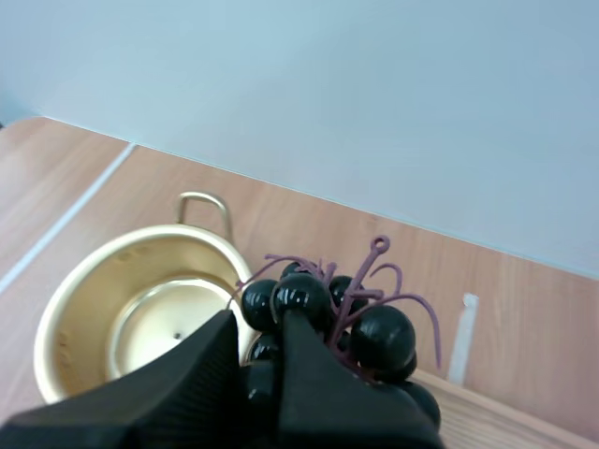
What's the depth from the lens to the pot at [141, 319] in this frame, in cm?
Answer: 33.2
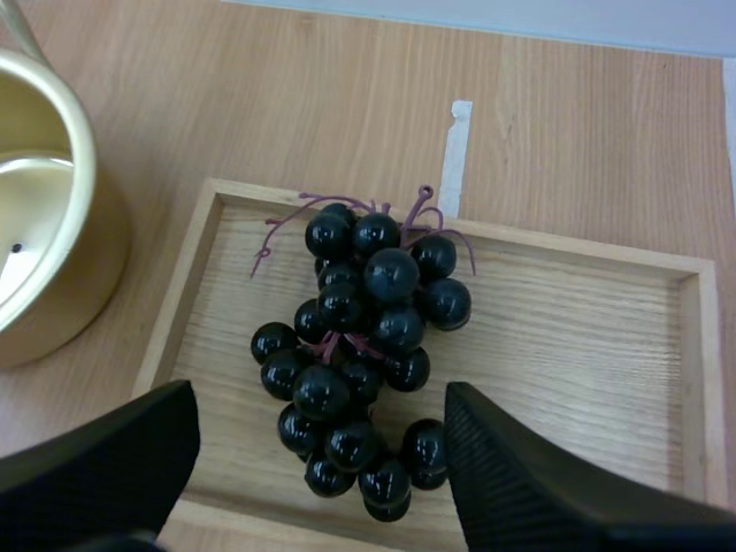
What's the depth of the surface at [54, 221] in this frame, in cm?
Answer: 25.1
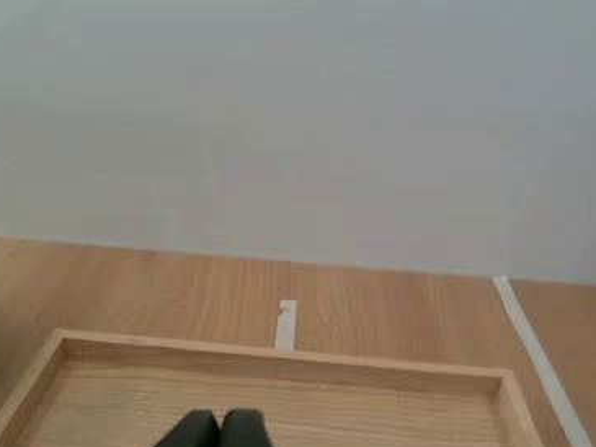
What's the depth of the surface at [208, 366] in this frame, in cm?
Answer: 34.9
